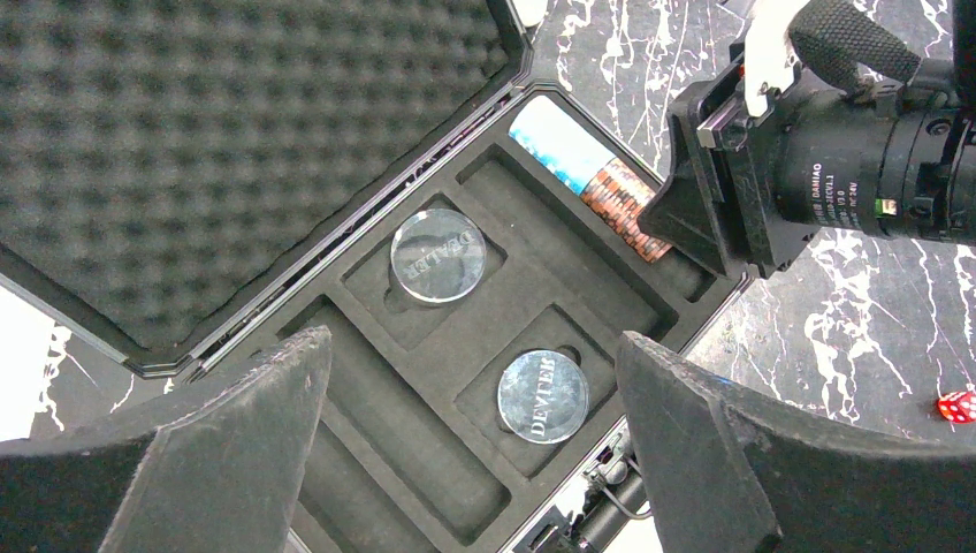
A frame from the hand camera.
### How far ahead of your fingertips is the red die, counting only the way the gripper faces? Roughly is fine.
Roughly 8 centimeters

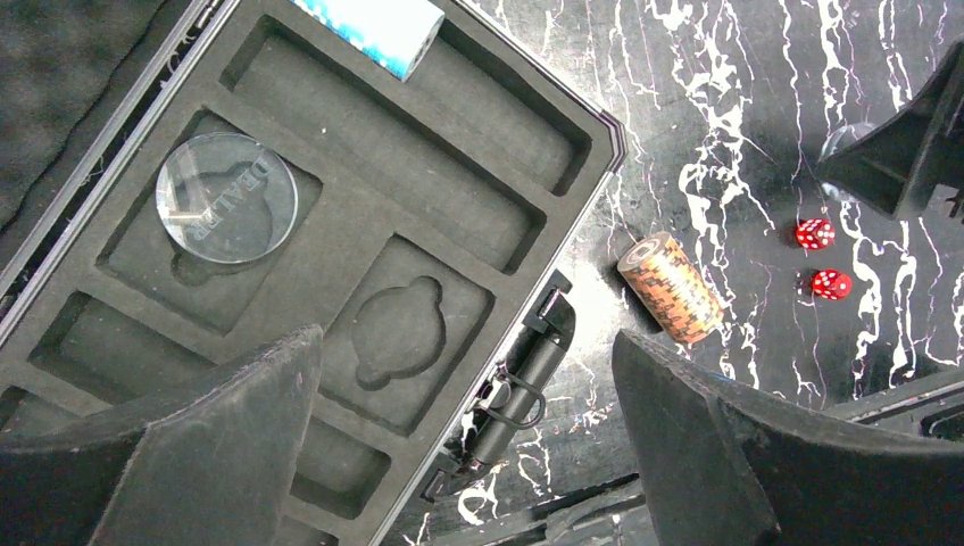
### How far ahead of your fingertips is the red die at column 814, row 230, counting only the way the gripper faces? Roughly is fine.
Roughly 18 centimeters

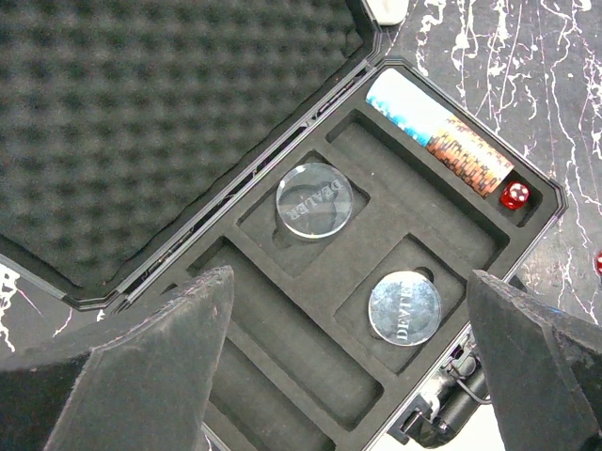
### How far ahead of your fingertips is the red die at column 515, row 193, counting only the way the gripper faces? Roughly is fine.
Roughly 16 centimeters

